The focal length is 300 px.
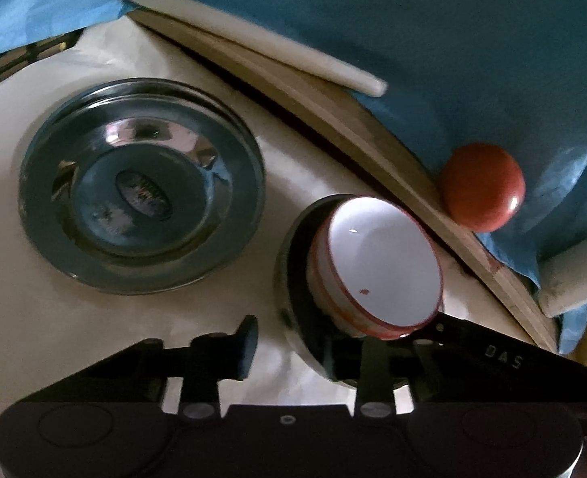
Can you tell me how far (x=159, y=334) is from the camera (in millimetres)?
146

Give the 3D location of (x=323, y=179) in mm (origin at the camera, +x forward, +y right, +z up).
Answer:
(253, 25, 49)

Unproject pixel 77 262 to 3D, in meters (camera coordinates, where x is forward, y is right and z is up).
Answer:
(0.133, -0.114, -0.013)

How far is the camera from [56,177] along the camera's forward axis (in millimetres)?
145

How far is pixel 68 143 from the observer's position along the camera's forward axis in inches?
6.11

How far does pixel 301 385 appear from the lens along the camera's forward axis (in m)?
0.169

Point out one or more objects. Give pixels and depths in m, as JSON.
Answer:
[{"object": "white strip", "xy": [252, 32], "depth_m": 0.196}, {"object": "steel bowl", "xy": [143, 194], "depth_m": 0.171}, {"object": "wooden board", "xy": [365, 126], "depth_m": 0.218}]

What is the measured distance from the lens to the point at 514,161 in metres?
0.181

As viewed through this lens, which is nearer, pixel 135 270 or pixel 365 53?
pixel 135 270

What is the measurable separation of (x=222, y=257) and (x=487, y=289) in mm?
255

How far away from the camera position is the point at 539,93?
14.9 cm

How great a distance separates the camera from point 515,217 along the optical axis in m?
0.241

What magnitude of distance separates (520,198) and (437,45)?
0.422ft

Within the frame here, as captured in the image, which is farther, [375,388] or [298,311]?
[298,311]

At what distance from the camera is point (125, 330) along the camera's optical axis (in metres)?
0.139

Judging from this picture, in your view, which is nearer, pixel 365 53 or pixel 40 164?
pixel 40 164

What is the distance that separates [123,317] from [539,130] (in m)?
0.302

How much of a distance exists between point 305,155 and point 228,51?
0.352 ft
